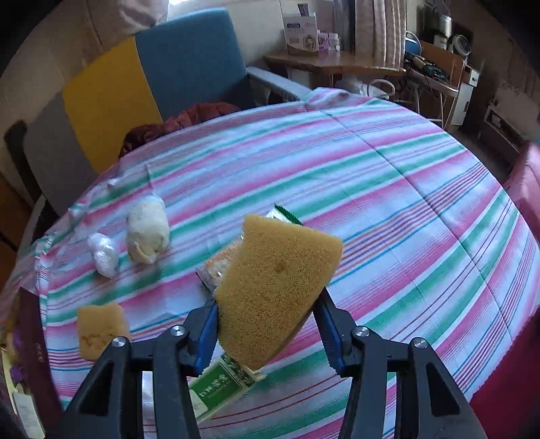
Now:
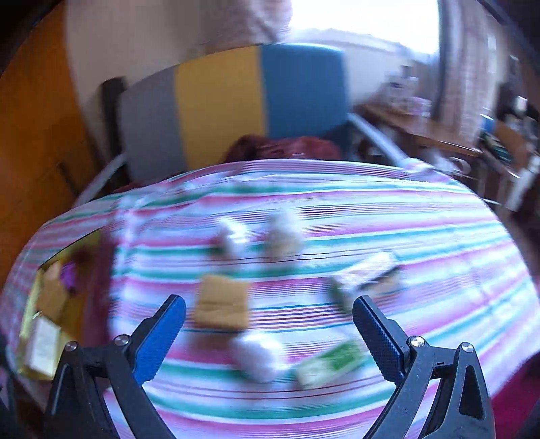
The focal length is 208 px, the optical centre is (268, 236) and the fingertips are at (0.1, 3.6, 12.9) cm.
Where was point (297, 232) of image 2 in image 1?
[156, 224]
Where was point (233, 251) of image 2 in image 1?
[102, 271]
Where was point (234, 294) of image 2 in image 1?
[100, 323]
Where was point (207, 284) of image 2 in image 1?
[80, 318]
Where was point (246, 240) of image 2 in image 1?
[111, 254]
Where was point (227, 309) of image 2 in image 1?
[99, 342]
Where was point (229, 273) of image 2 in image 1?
[107, 296]
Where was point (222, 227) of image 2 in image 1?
[90, 247]
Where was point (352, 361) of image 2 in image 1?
[238, 391]
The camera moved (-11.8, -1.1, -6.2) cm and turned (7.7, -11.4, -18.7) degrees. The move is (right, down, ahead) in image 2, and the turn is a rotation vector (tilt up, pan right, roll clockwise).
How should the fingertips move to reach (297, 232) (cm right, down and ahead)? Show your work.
Same point in image 1: (156, 224)
Lens distortion: too large to triangulate
Depth by eye ~ 27.5 cm
Right of the camera = (x - centre x) * depth / focal length = (297 - 268) * 27.5 / 208 = 3.8 cm
Down from the camera = (y - centre y) * depth / focal length = (232 - 236) * 27.5 / 208 = -0.5 cm
From the fingertips = (right, down, depth) - fingertips = (3.8, -0.5, 27.5) - (0.1, 3.6, 12.9) = (3.7, -4.1, 14.6) cm
Between the fingers? no
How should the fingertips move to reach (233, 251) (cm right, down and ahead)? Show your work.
Same point in image 1: (102, 271)
Lens distortion: too large to triangulate
Depth by eye ~ 28.6 cm
Right of the camera = (x - centre x) * depth / focal length = (233 - 268) * 28.6 / 208 = -4.8 cm
Down from the camera = (y - centre y) * depth / focal length = (251 - 236) * 28.6 / 208 = 2.1 cm
From the fingertips = (right, down, depth) - fingertips = (-4.8, 2.1, 28.6) - (0.1, 3.6, 12.9) = (-4.9, -1.5, 15.7) cm
Between the fingers? no
